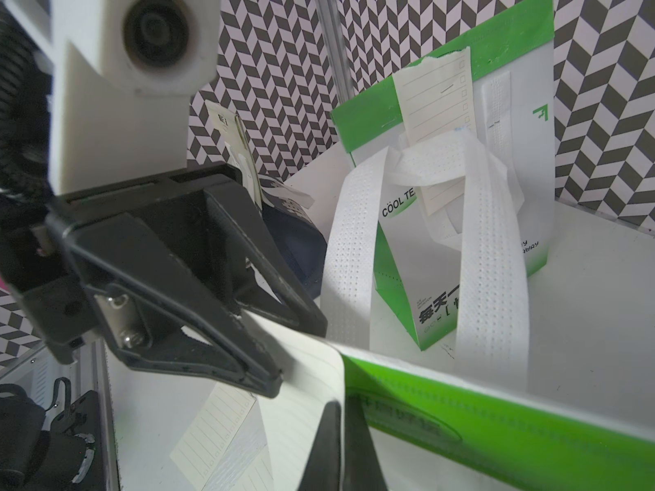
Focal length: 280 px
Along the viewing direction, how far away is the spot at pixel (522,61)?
The depth is 9.3 inches.
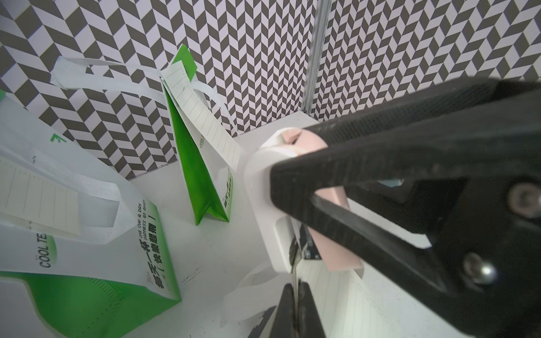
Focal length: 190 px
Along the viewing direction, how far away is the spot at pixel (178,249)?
The depth is 13.9 inches.
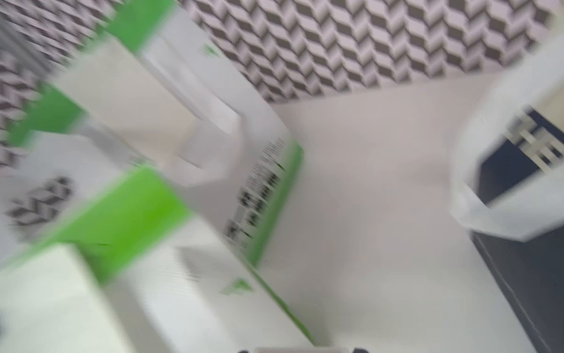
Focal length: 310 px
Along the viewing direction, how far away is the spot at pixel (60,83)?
The depth is 11.0 inches.
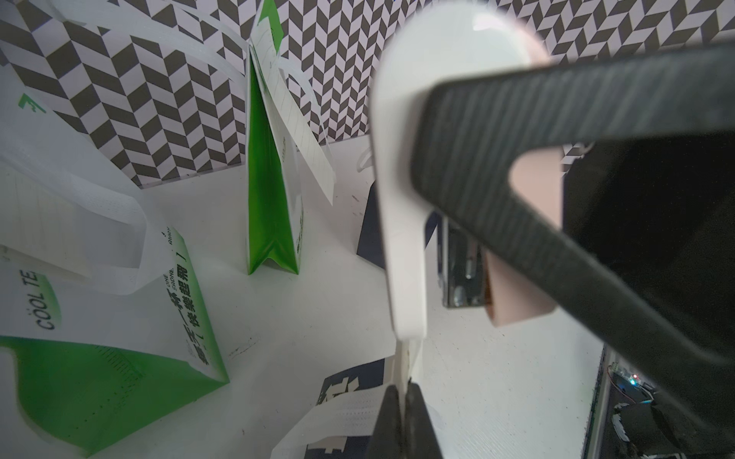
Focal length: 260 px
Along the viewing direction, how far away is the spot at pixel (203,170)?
The depth is 17.7 inches.
